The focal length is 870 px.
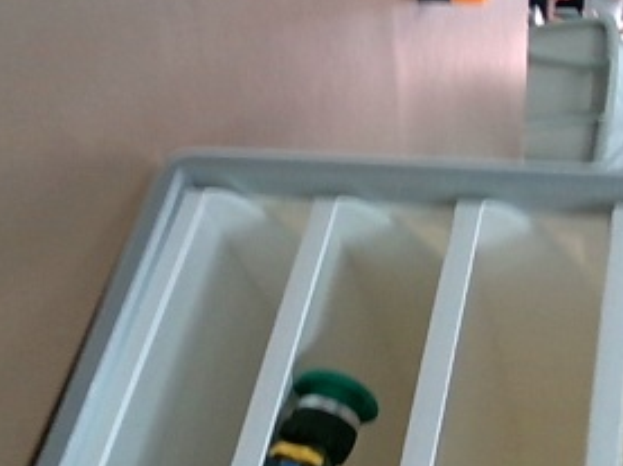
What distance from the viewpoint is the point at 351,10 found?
26.17 inches

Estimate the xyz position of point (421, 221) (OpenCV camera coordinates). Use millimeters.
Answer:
(51, -5, 397)

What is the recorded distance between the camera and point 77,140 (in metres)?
0.37

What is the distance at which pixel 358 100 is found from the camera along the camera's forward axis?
0.70m

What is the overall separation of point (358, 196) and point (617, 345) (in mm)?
136

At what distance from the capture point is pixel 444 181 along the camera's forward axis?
381 mm

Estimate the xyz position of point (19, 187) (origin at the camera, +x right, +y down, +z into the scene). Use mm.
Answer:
(-109, -17, 337)

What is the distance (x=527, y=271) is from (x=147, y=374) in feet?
0.58

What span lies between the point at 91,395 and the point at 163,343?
0.04 meters

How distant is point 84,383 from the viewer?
1.224 ft

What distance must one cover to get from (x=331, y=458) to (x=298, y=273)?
8.0 centimetres

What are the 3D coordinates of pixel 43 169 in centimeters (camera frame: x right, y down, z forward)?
(-10.3, -2.5, 34.8)

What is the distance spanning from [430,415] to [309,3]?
34.1 centimetres

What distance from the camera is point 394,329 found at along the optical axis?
45.0cm

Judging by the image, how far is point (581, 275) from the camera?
39.7 centimetres

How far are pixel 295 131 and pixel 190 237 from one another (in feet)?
0.62

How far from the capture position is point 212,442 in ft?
1.41

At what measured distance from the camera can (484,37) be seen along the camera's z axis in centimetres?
117.0
